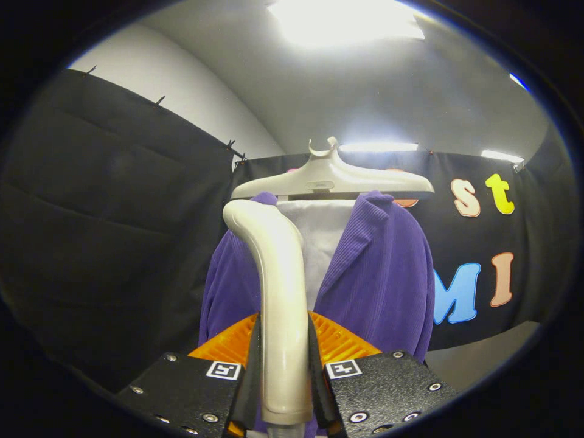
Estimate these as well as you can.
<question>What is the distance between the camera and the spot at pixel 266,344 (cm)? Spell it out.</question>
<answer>Nine centimetres.</answer>
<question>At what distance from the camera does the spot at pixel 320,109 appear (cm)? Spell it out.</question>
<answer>Two hundred eleven centimetres.</answer>
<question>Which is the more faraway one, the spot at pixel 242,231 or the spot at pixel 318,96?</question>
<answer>The spot at pixel 318,96.</answer>
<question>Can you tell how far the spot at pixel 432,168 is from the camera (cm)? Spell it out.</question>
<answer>Eighty-three centimetres.</answer>
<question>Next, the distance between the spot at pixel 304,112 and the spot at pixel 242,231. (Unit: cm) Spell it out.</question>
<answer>Two hundred fifty-nine centimetres.</answer>
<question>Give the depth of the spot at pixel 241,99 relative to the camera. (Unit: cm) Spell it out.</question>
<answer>One hundred ninety-eight centimetres.</answer>
